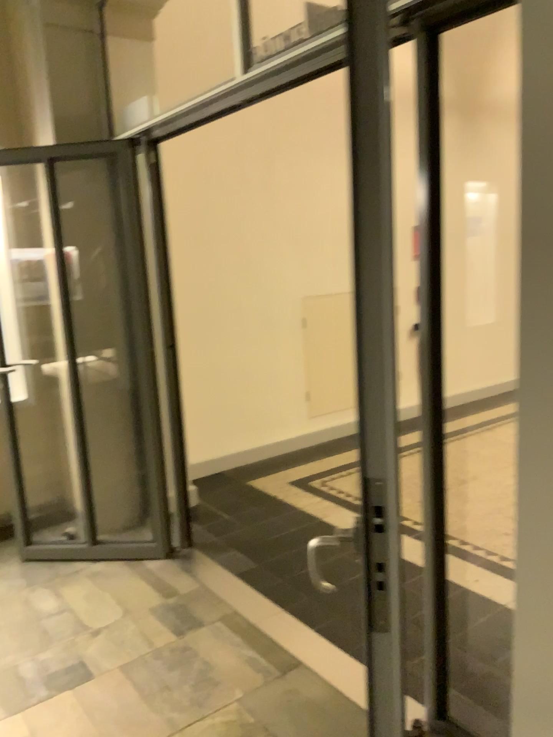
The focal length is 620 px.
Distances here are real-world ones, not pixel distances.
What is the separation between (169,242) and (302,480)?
6.10 feet

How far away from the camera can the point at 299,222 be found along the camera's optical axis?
486cm

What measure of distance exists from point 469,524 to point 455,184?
3.18 ft

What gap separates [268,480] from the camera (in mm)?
4270

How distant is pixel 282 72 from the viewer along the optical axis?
2100mm

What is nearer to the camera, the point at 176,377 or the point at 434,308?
the point at 434,308

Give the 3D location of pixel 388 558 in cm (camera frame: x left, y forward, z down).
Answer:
(-21, 113, 36)

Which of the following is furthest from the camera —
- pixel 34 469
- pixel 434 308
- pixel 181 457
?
pixel 34 469

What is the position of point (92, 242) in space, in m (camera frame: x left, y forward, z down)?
(0.99, 3.36, -0.64)

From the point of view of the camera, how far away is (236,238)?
4.52m

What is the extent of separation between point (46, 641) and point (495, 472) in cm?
201

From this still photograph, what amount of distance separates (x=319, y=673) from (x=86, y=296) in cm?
223

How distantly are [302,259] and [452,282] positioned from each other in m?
3.31

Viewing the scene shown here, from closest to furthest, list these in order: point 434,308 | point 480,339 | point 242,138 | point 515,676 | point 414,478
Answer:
point 434,308, point 515,676, point 480,339, point 414,478, point 242,138

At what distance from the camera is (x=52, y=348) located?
150 inches

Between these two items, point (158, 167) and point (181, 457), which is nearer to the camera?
point (181, 457)

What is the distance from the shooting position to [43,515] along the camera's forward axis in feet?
12.3

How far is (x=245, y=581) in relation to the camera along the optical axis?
116 inches

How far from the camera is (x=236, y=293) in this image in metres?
4.57

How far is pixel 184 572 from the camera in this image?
121 inches

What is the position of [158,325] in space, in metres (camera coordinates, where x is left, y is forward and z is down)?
(0.60, 3.18, -0.18)

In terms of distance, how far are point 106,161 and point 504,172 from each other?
6.83ft

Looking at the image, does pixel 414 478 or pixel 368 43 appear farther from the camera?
pixel 414 478
